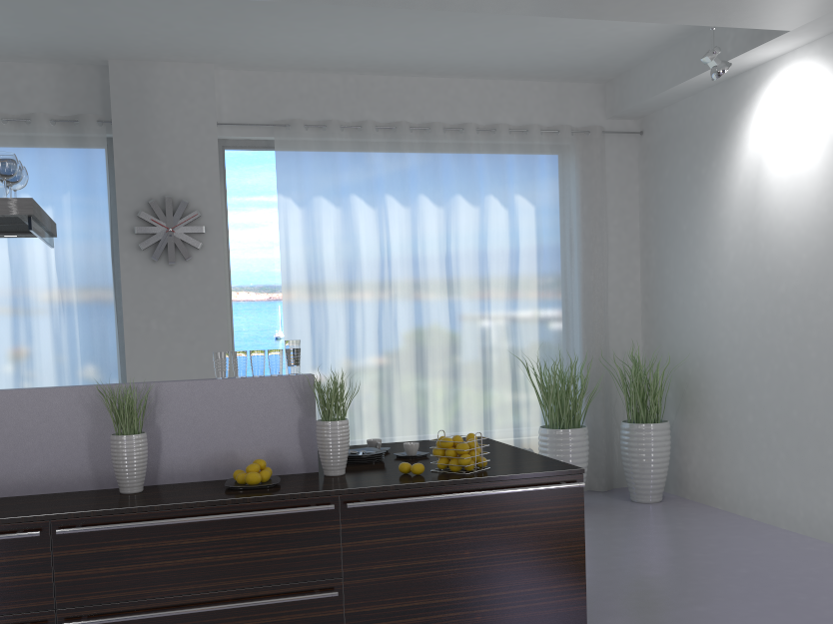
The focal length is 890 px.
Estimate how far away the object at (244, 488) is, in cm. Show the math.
Edge pixels: (224, 486), (280, 482)
Physical size ≈ 23.7 cm
Apparent size = √((280 - 224)² + (486 - 482)²) = 56 px
Distance from the camera = focal length · physical size / apparent size = 890 · 23.7 / 56 = 376.7 cm
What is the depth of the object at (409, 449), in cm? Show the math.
Edge pixels: (393, 453), (430, 452)
Physical size ≈ 18.0 cm
Apparent size = √((430 - 393)² + (453 - 452)²) = 37 px
Distance from the camera = focal length · physical size / apparent size = 890 · 18.0 / 37 = 433.0 cm
